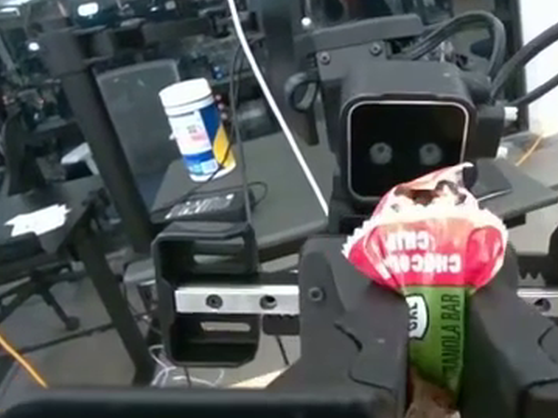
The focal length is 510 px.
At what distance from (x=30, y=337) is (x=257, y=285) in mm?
3221

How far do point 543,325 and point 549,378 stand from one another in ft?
0.048

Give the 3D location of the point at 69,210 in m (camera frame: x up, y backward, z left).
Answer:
(-0.005, -2.059, 0.783)

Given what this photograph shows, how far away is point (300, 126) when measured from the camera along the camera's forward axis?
0.857 metres

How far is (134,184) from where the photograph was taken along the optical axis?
37.32 inches

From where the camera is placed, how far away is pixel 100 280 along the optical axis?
216.0 centimetres

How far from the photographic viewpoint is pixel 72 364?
270.6 centimetres

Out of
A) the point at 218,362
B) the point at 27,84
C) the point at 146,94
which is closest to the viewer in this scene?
the point at 218,362

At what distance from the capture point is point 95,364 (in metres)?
2.639

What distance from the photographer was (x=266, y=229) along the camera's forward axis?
92.0 centimetres

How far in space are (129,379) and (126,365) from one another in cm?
11.2

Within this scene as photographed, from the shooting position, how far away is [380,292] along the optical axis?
88mm

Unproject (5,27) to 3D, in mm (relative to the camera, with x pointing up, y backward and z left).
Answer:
(1060, -3178, 1565)

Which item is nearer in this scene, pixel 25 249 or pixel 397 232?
pixel 397 232

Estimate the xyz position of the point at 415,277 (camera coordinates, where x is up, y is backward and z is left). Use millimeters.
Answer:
(-12, -87, -24)

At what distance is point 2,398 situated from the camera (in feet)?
8.680

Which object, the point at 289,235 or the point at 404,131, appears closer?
the point at 404,131

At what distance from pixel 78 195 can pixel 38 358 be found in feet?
3.634

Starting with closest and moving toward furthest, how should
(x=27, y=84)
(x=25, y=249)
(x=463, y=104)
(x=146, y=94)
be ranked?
(x=463, y=104) → (x=25, y=249) → (x=146, y=94) → (x=27, y=84)

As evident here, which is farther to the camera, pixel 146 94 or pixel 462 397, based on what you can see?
pixel 146 94

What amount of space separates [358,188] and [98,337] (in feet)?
9.534

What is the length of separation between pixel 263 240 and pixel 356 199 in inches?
26.64

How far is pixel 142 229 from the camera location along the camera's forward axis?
963 millimetres
